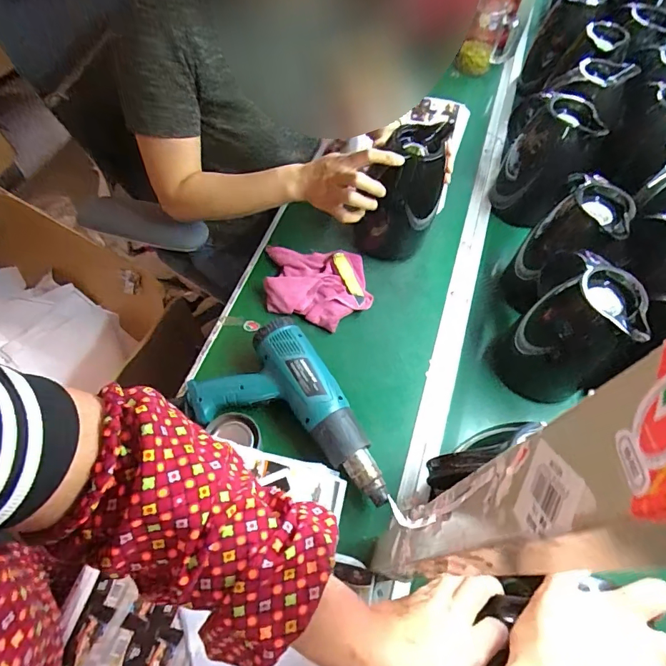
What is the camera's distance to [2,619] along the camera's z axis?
0.232 metres

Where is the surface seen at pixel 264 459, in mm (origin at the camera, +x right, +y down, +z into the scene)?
(-84, 155, 541)

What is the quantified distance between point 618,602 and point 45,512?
0.395 metres

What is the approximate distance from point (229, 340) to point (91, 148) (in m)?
0.496

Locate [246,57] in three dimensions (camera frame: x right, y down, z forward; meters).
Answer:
(-0.116, -0.367, 0.588)

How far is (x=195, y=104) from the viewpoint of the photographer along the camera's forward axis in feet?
2.131

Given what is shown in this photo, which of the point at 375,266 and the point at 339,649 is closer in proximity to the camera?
the point at 339,649

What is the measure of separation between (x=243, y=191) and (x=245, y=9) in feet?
0.915

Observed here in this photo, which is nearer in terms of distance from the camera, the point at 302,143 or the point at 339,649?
the point at 339,649

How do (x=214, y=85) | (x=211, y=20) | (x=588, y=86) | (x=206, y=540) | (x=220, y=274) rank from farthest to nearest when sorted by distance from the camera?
(x=220, y=274)
(x=588, y=86)
(x=214, y=85)
(x=211, y=20)
(x=206, y=540)

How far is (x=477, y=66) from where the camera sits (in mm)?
1039

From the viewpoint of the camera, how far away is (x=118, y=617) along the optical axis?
0.483 metres

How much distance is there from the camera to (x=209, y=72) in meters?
0.633

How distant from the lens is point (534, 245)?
2.278ft

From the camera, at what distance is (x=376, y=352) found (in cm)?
69.2

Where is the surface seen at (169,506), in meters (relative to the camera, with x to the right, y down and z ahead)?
(-0.099, 0.104, 0.266)

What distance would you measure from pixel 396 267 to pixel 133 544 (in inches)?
23.74

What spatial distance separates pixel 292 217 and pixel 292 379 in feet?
1.171

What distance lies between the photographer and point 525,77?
3.369 ft

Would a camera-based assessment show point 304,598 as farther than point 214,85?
No

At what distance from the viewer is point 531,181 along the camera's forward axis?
0.796 meters

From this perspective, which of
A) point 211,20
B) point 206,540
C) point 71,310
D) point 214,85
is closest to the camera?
point 206,540

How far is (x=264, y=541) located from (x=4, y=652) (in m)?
0.145
